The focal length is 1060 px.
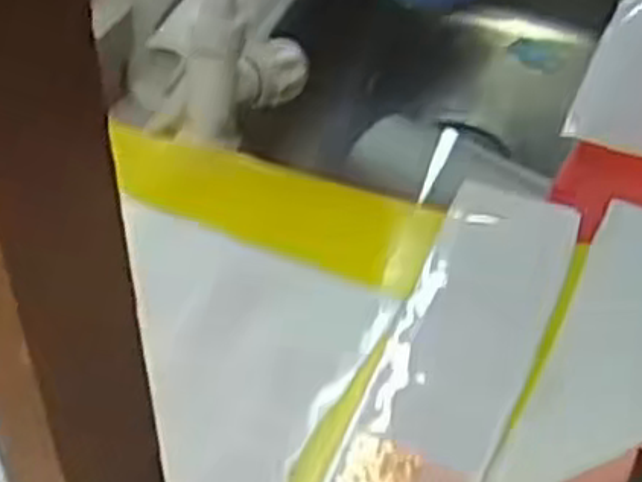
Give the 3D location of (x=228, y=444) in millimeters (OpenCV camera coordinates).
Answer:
(-47, 105, 541)

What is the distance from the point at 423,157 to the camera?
88.3cm

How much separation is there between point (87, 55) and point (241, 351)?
0.384m

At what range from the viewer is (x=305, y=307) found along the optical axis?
0.584 m

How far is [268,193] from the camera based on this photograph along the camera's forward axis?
25.70 inches

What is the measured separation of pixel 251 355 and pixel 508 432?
0.463ft

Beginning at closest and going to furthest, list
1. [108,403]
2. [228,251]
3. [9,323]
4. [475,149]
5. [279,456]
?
[9,323]
[108,403]
[279,456]
[228,251]
[475,149]

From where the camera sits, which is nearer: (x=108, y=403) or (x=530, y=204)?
(x=108, y=403)

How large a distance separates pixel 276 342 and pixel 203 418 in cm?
5.9

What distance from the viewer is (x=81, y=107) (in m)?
0.203

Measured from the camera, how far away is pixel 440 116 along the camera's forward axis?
878 mm

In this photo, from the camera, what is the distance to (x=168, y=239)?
0.597 metres

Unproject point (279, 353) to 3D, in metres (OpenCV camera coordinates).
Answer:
(-0.023, 0.061, 0.571)

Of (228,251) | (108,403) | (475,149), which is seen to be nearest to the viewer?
(108,403)

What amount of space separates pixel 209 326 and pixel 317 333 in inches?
2.32

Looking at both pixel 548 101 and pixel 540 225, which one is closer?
pixel 540 225

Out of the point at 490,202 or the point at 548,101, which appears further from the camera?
the point at 548,101

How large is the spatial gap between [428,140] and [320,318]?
32.9 cm

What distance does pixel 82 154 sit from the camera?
0.209 m

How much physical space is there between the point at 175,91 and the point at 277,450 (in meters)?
0.333

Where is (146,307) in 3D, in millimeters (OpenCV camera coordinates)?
(-95, 36, 572)

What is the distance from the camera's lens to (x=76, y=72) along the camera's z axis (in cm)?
19.8

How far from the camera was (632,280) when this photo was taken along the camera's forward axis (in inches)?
23.57
